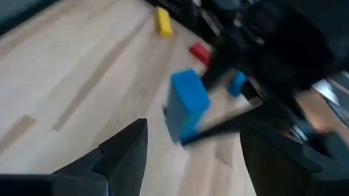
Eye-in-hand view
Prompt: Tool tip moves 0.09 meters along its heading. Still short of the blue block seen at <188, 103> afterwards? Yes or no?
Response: No

